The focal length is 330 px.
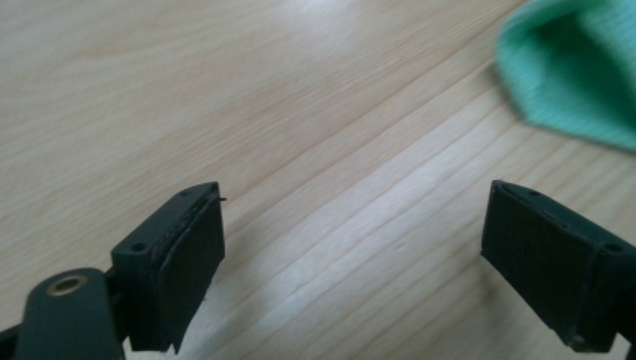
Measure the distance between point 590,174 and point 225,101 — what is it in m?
0.14

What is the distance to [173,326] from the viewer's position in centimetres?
6.6

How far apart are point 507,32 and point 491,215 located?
0.282ft

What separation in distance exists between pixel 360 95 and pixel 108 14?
13.3 centimetres

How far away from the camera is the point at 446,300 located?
0.10m

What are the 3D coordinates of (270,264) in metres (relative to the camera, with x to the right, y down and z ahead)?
(-0.016, 0.028, 0.107)

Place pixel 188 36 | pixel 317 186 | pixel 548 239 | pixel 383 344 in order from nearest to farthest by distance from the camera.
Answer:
pixel 548 239, pixel 383 344, pixel 317 186, pixel 188 36

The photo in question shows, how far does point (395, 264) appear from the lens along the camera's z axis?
105mm

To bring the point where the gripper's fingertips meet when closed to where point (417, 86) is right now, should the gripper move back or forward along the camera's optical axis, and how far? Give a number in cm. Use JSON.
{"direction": "forward", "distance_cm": 1.9}

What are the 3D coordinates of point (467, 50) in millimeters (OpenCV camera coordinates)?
(64, -56, 139)

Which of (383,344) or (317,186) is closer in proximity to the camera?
(383,344)

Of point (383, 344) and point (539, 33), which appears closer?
point (383, 344)

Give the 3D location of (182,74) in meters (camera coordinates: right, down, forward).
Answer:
(-0.060, -0.047, 0.142)

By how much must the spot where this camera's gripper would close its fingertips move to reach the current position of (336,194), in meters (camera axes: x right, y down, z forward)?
(-0.003, -0.002, 0.003)

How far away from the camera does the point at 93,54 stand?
0.15m

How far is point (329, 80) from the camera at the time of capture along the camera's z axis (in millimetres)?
136

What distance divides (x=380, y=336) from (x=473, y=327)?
0.03 m

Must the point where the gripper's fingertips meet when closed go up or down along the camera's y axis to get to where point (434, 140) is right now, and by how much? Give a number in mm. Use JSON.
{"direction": "up", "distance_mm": 23}

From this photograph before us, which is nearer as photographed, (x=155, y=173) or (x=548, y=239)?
(x=548, y=239)

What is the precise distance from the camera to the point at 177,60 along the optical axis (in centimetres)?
14.6

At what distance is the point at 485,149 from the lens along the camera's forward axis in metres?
0.12

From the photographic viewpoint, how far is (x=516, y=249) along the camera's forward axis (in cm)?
8.0

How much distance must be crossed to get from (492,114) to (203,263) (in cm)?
11.6

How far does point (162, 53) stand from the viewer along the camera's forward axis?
0.15 meters

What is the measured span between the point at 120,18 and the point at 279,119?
0.10 m

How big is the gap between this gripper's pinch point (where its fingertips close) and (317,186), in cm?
1.2

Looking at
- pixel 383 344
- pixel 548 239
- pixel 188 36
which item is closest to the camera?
pixel 548 239
